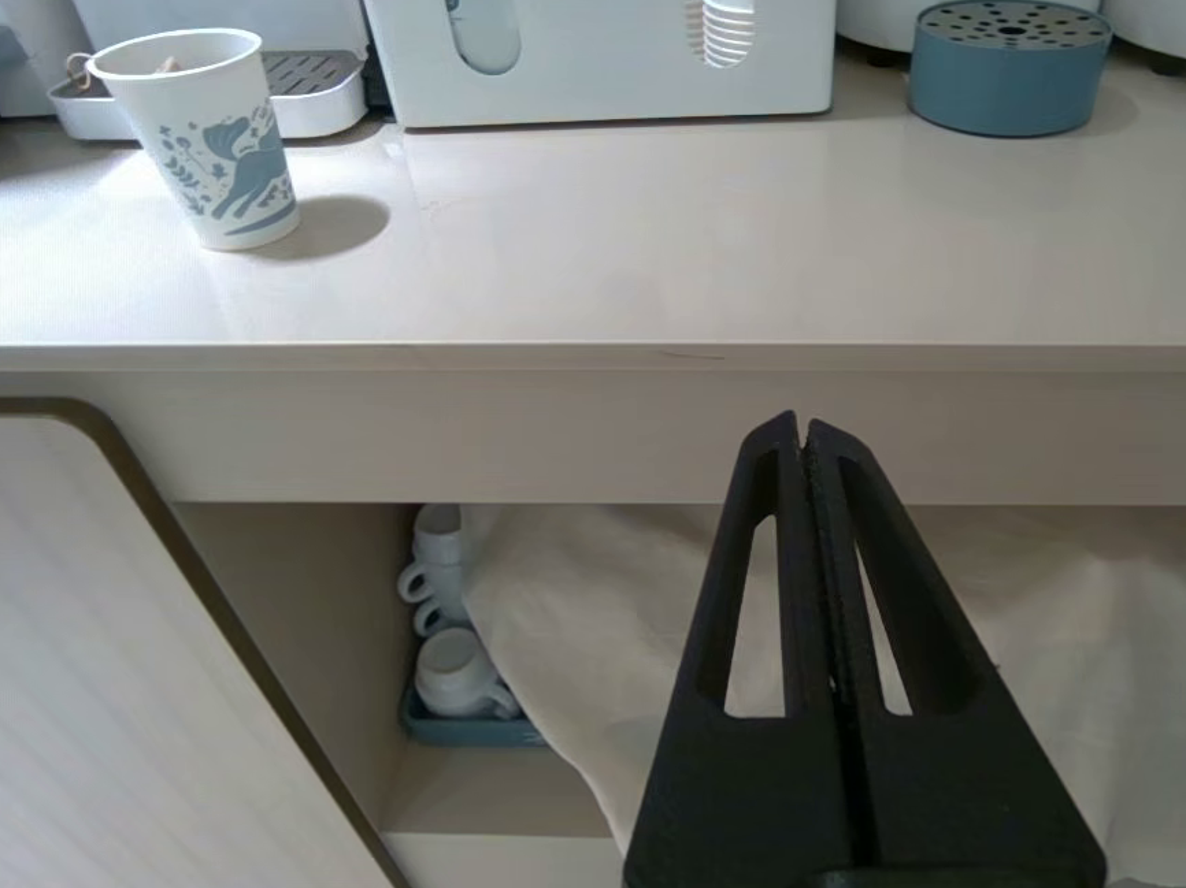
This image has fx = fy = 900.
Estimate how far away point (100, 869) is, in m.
0.760
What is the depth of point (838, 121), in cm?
56.5
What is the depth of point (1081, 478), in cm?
43.5
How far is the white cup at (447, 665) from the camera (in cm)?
77.4
